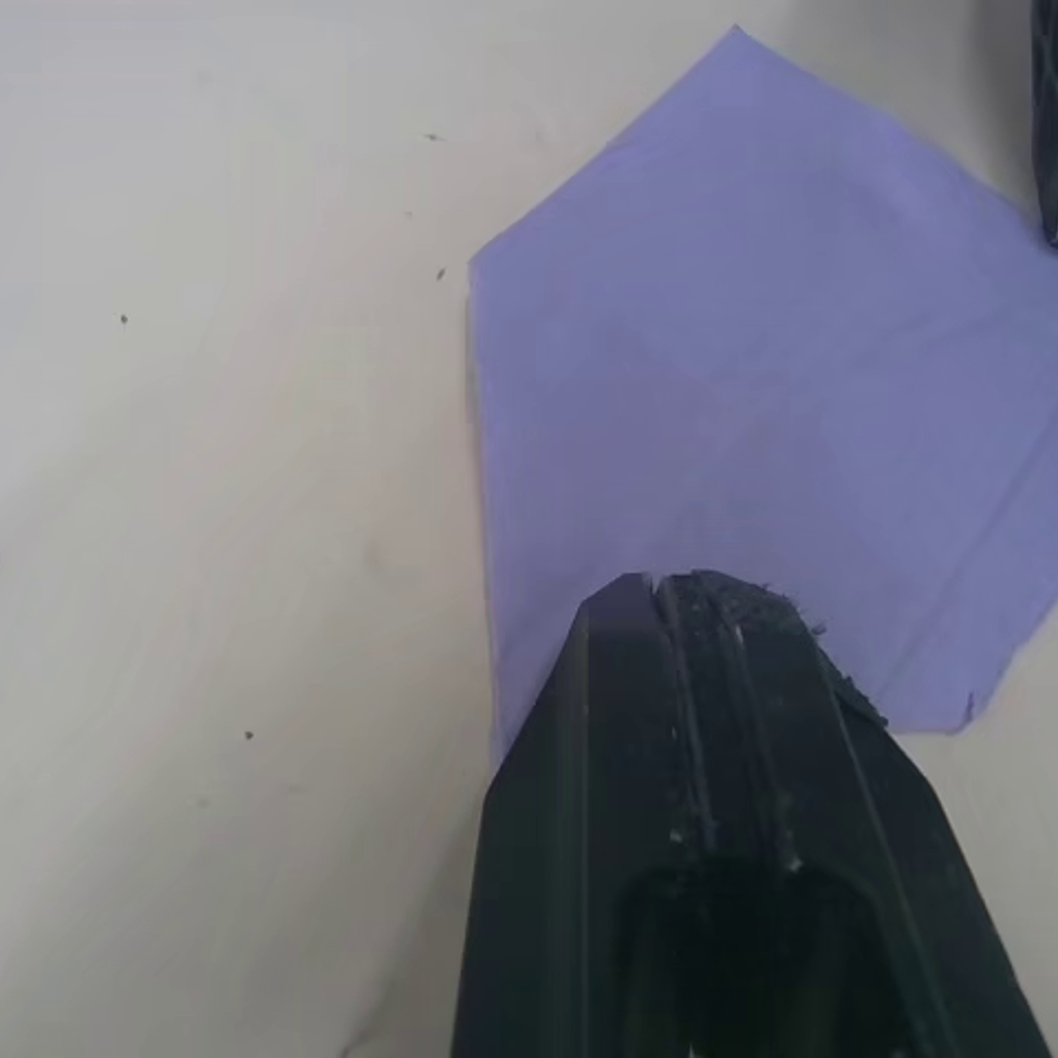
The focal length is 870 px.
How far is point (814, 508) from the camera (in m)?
0.11
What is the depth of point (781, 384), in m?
0.12
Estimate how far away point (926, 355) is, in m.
0.12
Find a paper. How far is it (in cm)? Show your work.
Position in the image: (785, 358)
Opposite edges: (479, 258), (1010, 655)
Apparent size = √((1010 − 479)² + (655 − 258)²) = 663 px
Physical size ≈ 9.0 cm
Distance = focal length × physical size / apparent size = 870 × 9.0 / 663 = 11.8 cm
